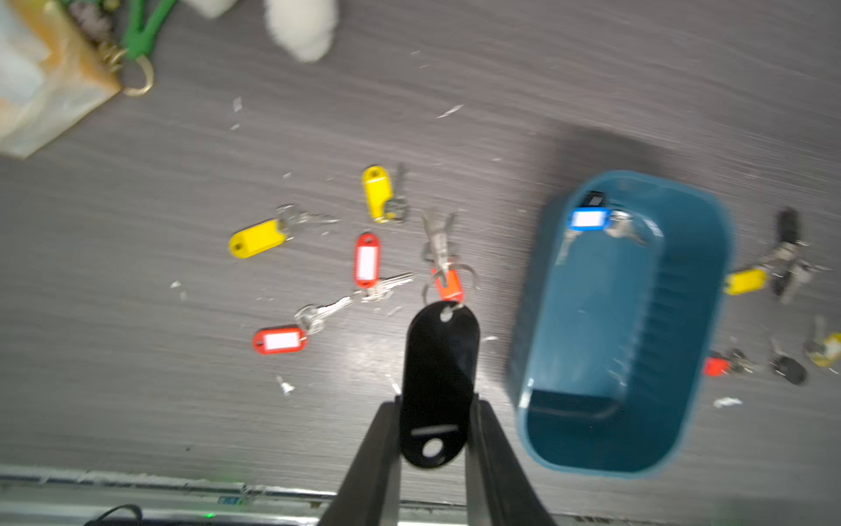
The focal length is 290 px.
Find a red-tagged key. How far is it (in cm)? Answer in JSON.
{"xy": [276, 340], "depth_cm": 27.7}
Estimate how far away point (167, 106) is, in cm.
25.0
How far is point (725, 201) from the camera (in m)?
0.32
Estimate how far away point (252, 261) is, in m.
0.27
